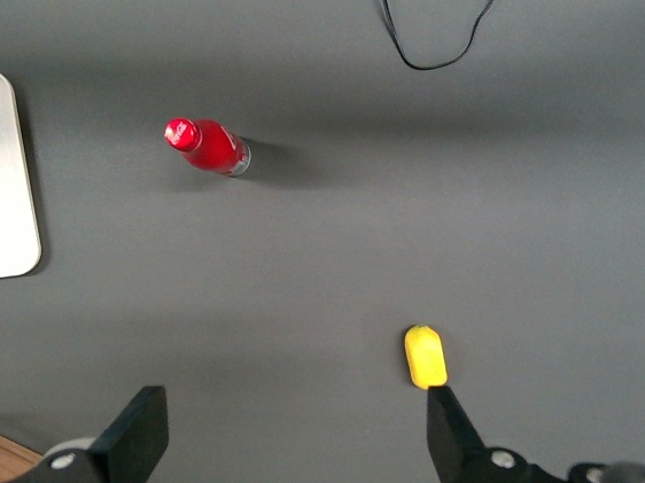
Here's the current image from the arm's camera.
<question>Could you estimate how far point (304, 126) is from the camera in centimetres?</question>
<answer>59 cm.</answer>
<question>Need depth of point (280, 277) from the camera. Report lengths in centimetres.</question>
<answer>61 cm.</answer>
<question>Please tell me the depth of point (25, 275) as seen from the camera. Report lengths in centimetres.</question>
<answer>62 cm.</answer>
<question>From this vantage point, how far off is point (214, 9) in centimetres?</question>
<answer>58 cm.</answer>
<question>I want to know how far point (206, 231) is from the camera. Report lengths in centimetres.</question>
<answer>61 cm.</answer>
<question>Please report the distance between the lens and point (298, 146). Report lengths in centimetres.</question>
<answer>59 cm.</answer>
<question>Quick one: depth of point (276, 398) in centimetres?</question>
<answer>63 cm.</answer>
